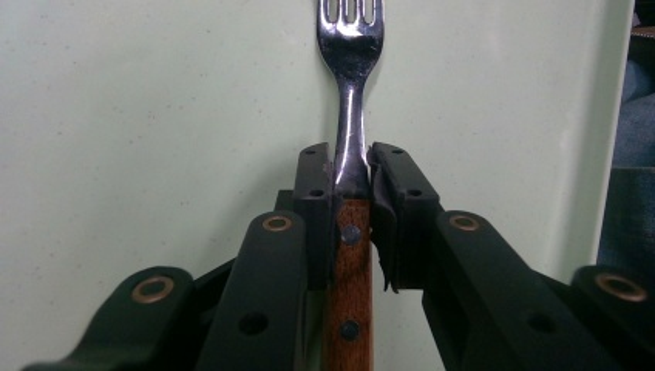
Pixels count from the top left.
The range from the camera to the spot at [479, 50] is 147 millimetres.
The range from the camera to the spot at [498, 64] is 149 millimetres.
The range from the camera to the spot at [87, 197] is 91 millimetres.
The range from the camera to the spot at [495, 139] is 142 millimetres.
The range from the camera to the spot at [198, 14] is 109 millimetres.
